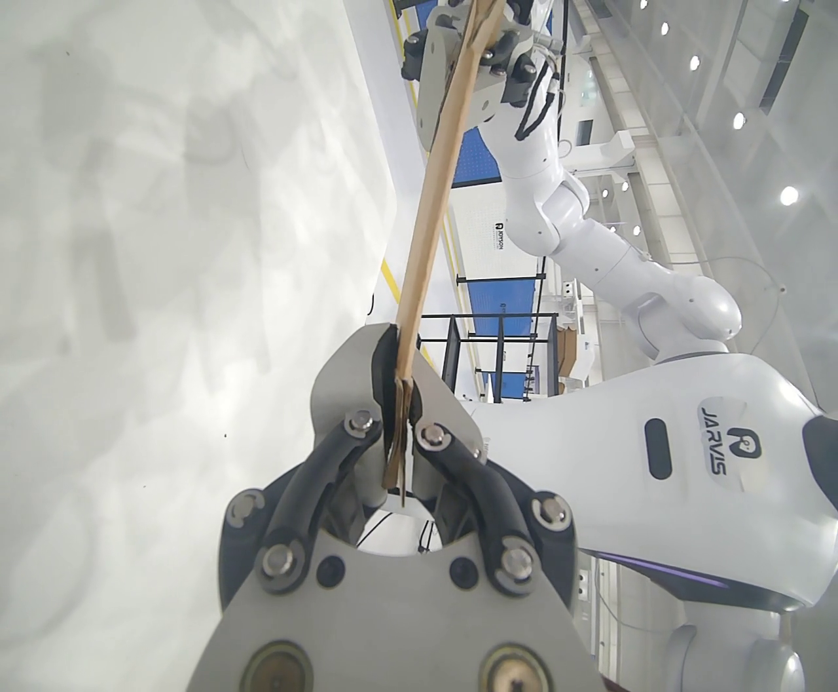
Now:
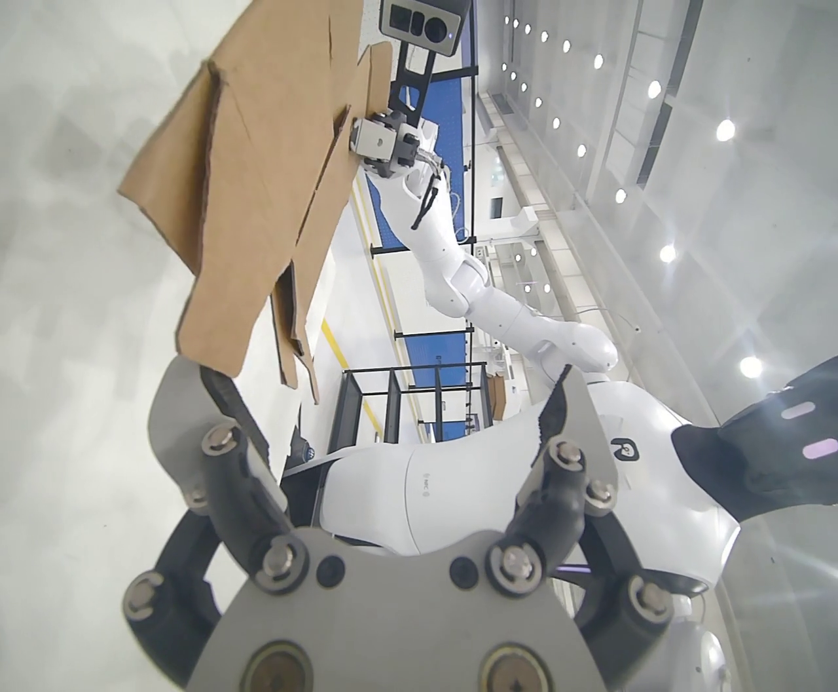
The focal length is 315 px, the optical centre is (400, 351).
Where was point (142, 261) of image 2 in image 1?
[171, 193]
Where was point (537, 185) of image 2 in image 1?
[636, 104]
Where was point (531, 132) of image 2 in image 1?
[634, 39]
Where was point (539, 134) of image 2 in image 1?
[642, 42]
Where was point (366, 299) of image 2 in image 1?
hidden
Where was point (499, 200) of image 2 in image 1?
[588, 123]
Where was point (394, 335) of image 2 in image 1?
[456, 280]
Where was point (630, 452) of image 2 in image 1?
[750, 447]
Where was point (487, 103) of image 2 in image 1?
[580, 5]
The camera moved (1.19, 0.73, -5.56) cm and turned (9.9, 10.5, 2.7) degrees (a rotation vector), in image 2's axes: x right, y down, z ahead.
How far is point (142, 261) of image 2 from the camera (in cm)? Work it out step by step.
In image 1: (171, 193)
Lens distortion: too large to triangulate
Depth by eye ≈ 24.3 cm
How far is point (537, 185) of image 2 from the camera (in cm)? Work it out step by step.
In image 1: (636, 104)
Lens distortion: too large to triangulate
Depth by eye ≈ 581.3 cm
